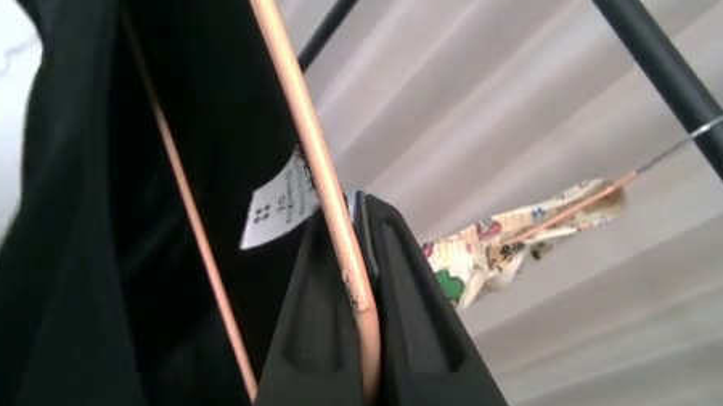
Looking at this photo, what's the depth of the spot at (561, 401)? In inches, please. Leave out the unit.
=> 51.0
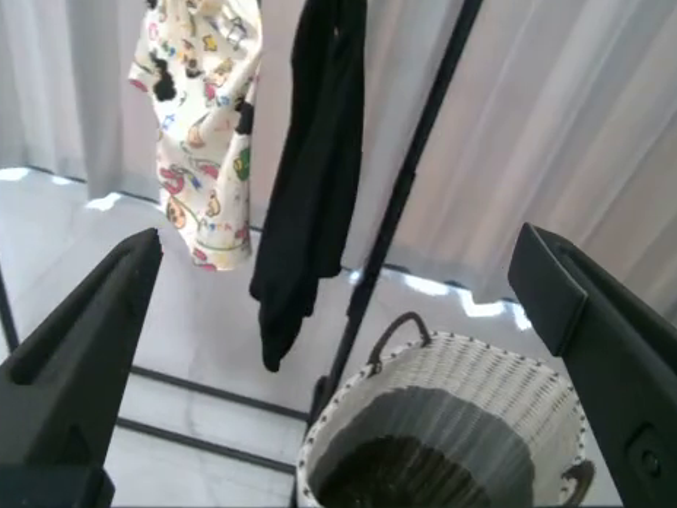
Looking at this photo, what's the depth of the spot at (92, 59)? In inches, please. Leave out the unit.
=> 54.3
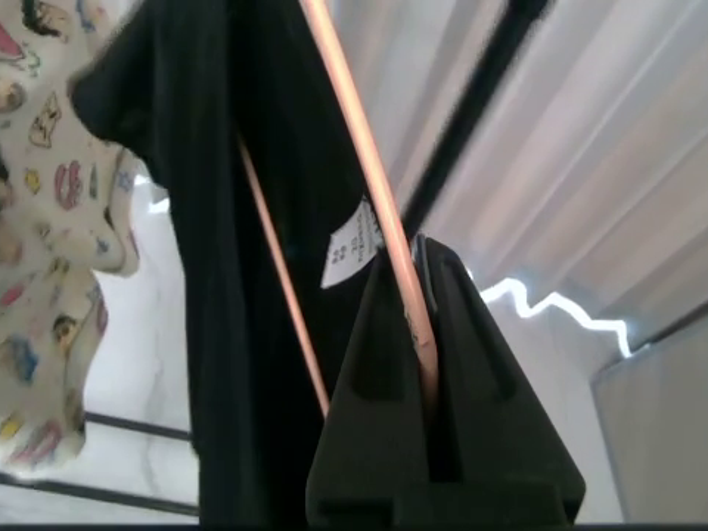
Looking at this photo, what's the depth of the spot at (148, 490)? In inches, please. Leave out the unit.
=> 40.9
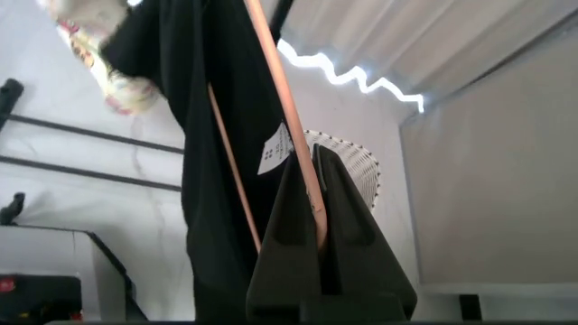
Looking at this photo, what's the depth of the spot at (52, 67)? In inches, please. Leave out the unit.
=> 41.8
